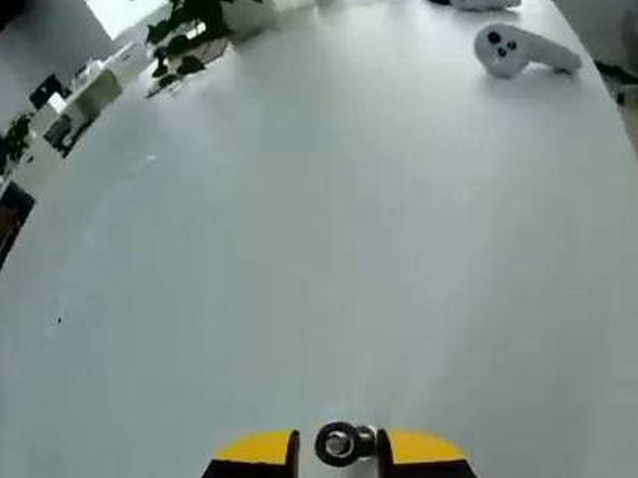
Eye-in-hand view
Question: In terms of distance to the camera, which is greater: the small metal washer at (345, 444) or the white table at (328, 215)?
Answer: The white table sits farther back.

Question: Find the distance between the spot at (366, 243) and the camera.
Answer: Approximately 233 mm.

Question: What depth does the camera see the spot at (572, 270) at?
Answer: Roughly 170 mm from the viewpoint.

